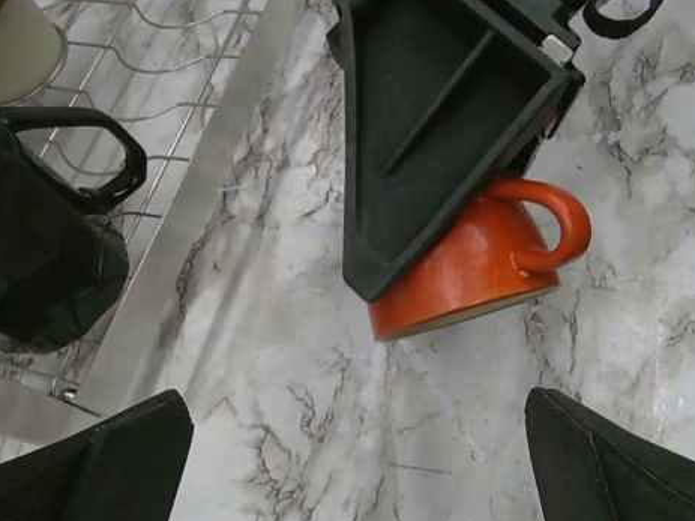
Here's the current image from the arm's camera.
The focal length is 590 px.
**Question:** Tapping the small orange-red cup @ (491, 263) on its right edge sends it which way, away from the centre or toward the centre of the image?
**Answer:** Toward the centre

**Question:** Which vertical line of a 3x3 composition grid lies closer to the small orange-red cup @ (491, 263): right or left?
**Answer:** Right

